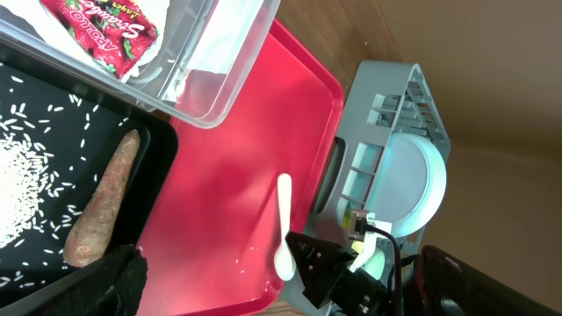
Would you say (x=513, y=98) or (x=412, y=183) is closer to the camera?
(x=412, y=183)

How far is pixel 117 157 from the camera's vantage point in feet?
0.836

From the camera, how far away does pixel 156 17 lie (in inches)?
9.76

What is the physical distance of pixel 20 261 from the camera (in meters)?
0.229

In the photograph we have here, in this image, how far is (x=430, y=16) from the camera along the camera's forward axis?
52.8cm

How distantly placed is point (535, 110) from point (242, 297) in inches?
29.78

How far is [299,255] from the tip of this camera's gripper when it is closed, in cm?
30.5

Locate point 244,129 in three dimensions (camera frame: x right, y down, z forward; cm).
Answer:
(-4.8, -3.8, 37.2)

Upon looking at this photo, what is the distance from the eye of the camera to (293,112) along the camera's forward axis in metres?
0.435

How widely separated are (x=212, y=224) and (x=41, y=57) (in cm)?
24.3

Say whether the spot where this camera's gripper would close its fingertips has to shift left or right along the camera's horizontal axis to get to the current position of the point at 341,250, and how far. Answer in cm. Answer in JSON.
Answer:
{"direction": "right", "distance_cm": 7.6}

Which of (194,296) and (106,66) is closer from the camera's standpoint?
(106,66)

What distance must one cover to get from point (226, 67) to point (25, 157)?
0.559 ft

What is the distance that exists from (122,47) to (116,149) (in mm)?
93

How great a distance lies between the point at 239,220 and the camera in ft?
1.315

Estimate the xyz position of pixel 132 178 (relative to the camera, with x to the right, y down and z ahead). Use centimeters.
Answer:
(-14.5, 1.9, 27.6)

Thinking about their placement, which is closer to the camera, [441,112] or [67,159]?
[67,159]

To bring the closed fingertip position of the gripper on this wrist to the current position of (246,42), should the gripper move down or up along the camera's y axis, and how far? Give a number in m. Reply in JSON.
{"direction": "up", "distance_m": 0.128}

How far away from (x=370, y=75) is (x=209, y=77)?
1.201ft

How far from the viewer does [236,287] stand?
429 millimetres

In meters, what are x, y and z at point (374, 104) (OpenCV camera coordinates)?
(0.165, -0.098, 0.506)

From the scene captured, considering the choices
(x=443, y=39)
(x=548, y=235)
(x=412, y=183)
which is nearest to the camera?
(x=412, y=183)

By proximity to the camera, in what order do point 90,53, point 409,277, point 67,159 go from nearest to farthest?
point 90,53 < point 67,159 < point 409,277

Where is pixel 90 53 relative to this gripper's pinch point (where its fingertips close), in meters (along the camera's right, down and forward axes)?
(-0.144, -0.114, 0.118)

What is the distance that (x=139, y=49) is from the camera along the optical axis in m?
0.232

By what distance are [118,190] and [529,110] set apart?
84.5 centimetres

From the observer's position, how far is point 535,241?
0.782 metres
